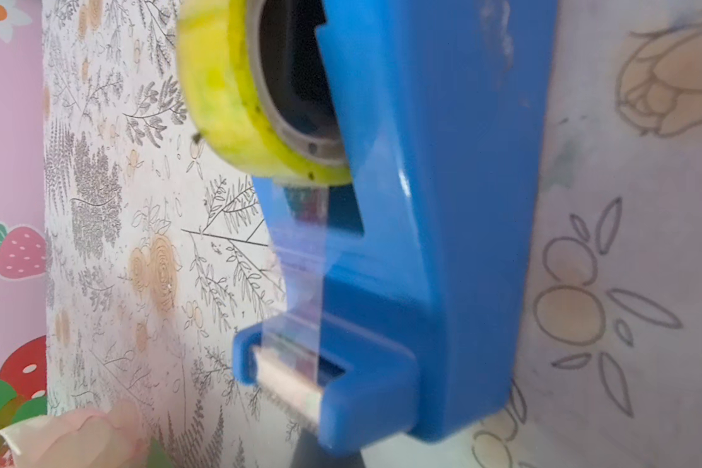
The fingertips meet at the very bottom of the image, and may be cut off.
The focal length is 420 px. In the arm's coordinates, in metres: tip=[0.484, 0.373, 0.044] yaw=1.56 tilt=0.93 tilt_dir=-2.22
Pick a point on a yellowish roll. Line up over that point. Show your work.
Yellowish roll: at (233, 121)
Going straight down, the gripper lands at: (412, 403)
Gap right in the image ≈ 0.011 m, ignoring height (the point only appears left of the landing spot because of the viewpoint)
Gap up in the image ≈ 0.061 m
Image right, in the arm's axes = (cos(yaw), sin(yaw)) = (cos(1.56), sin(1.56)) = (0.011, 1.000)
Image up, in the arm's axes = (-sin(yaw), cos(yaw)) = (-1.000, 0.011)
Move = gap right × image right + gap up × image up = 0.011 × (0.011, 1.000) + 0.061 × (-1.000, 0.011) = (-0.061, 0.012) m
Goal = tip + move = (0.484, 0.373) + (-0.061, 0.012) = (0.423, 0.385) m
Length of the move = √((-0.061)² + 0.012²) = 0.062 m
Lined up before moving (within 0.02 m)? 0.062 ≥ 0.02, so no
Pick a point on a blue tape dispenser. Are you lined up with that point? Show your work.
Blue tape dispenser: at (371, 3)
Going straight down, the gripper lands at: (412, 403)
Gap right in the image ≈ 0.032 m, ignoring height (the point only appears left of the landing spot because of the viewpoint)
Gap up in the image ≈ 0.074 m
Image right, in the arm's axes = (cos(yaw), sin(yaw)) = (cos(1.56), sin(1.56)) = (0.011, 1.000)
Image up, in the arm's axes = (-sin(yaw), cos(yaw)) = (-1.000, 0.011)
Move = gap right × image right + gap up × image up = 0.032 × (0.011, 1.000) + 0.074 × (-1.000, 0.011) = (-0.074, 0.033) m
Goal = tip + move = (0.484, 0.373) + (-0.074, 0.033) = (0.410, 0.406) m
Length of the move = √((-0.074)² + 0.033²) = 0.081 m
Lined up (within 0.02 m)? 0.081 ≥ 0.02, so no
